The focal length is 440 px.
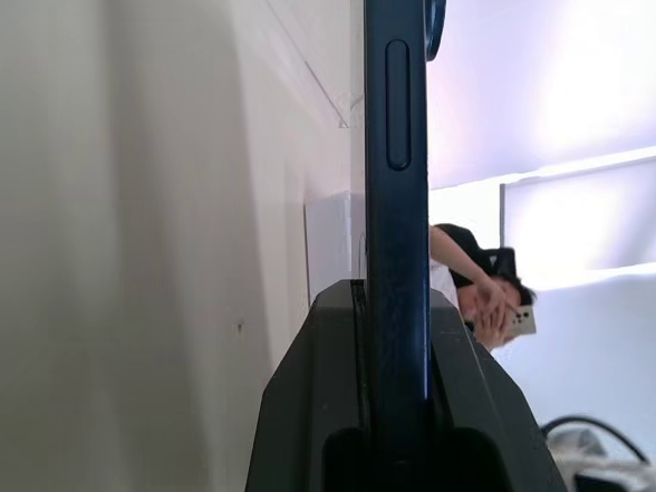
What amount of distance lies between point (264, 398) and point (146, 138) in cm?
9.4

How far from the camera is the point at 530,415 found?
0.193 feet

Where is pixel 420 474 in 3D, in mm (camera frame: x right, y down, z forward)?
(13, 32, 60)

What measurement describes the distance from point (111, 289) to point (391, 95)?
80 mm

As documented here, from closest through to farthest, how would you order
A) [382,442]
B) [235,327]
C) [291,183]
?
[382,442] → [235,327] → [291,183]

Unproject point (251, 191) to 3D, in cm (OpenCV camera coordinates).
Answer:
(-3.2, -2.3, 18.8)

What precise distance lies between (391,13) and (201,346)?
0.11 meters

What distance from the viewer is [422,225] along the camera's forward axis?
0.207ft

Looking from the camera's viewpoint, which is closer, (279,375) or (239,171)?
(279,375)

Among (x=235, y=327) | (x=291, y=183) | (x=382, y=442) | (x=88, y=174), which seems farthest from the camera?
(x=291, y=183)

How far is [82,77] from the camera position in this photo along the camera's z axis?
0.350 ft

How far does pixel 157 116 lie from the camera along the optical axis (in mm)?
134

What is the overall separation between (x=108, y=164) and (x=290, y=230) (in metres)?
0.12

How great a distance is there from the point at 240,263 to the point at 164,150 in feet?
0.17

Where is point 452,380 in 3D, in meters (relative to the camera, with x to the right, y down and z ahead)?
(0.018, 0.019, 0.062)

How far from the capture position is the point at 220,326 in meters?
0.15

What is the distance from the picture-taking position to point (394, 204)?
2.51 inches

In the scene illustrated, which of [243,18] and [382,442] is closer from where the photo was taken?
[382,442]

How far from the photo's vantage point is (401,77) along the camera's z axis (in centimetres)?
6.6

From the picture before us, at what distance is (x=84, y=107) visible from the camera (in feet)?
0.35

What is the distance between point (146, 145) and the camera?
0.13 meters
